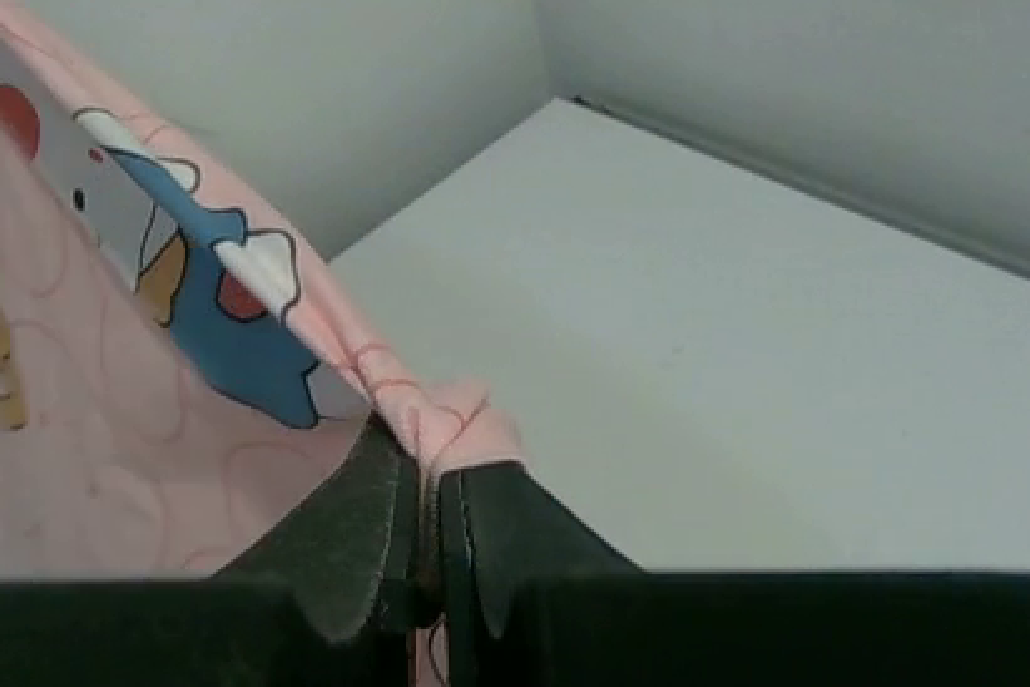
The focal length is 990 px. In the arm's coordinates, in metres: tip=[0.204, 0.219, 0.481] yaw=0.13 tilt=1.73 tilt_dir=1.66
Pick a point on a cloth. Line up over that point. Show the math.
Cloth: pixel (459, 424)
Where the gripper would land: below the image
Offset right in the image ≈ 0.008 m
Offset up in the image ≈ -0.019 m, ignoring height (the point only appears above the landing spot because of the viewpoint)
Image right, in the arm's axes = (cos(yaw), sin(yaw)) = (cos(0.13), sin(0.13)) = (0.992, 0.130)
Image up, in the arm's axes = (-sin(yaw), cos(yaw)) = (-0.130, 0.992)
Move = offset right · image right + offset up · image up = 0.008 · (0.992, 0.130) + (-0.019) · (-0.130, 0.992) = (0.010, -0.018) m
Goal = tip + move = (0.204, 0.219) + (0.010, -0.018) = (0.214, 0.201) m
Length of the move = √(0.010² + (-0.018)²) = 0.021 m
Lined up before the move (within 0.02 m)? 0.021 ≥ 0.02, so no
